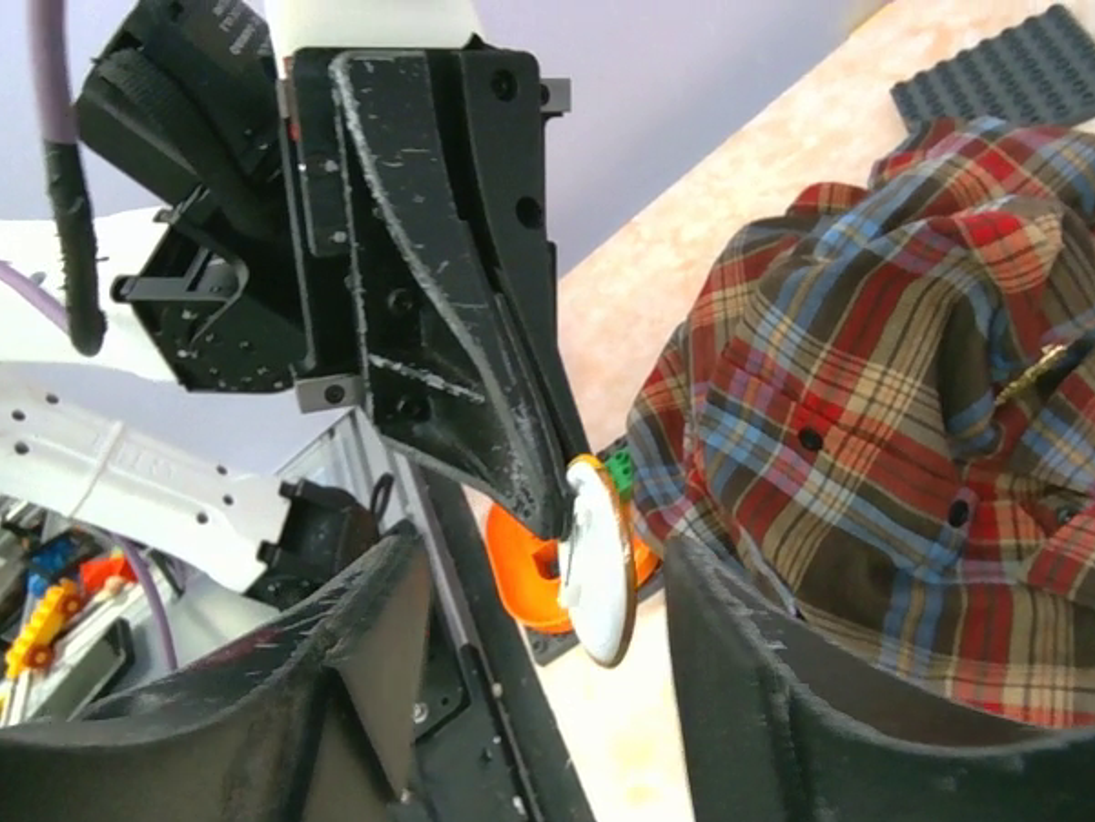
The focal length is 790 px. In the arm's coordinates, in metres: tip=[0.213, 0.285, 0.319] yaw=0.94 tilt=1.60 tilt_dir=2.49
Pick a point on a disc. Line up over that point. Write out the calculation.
Disc: at (598, 569)
Where the gripper would land: (593, 599)
Error right in the picture ≈ 0.003 m
Error up in the picture ≈ 0.005 m
Picture right, in the arm's axes = (cos(yaw), sin(yaw)) = (cos(0.94), sin(0.94)) = (0.590, 0.808)
Picture up, in the arm's axes = (-sin(yaw), cos(yaw)) = (-0.808, 0.590)
Move = error right * picture right + error up * picture up = 0.003 * (0.590, 0.808) + 0.005 * (-0.808, 0.590) = (-0.002, 0.005) m
New position = tip + move = (0.213, 0.285) + (-0.002, 0.005) = (0.211, 0.290) m
Distance to move = sqrt((-0.002)^2 + 0.005^2) = 0.005 m
Lined up before the move (within 0.02 m)? 0.005 < 0.02, so yes
